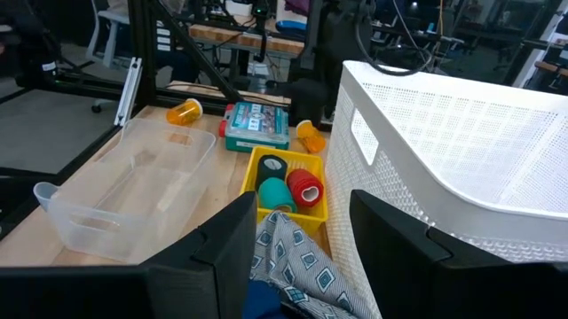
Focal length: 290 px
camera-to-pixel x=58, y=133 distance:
1.854 m
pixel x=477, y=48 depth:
3.729 m
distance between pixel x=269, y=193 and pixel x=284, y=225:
0.082 m
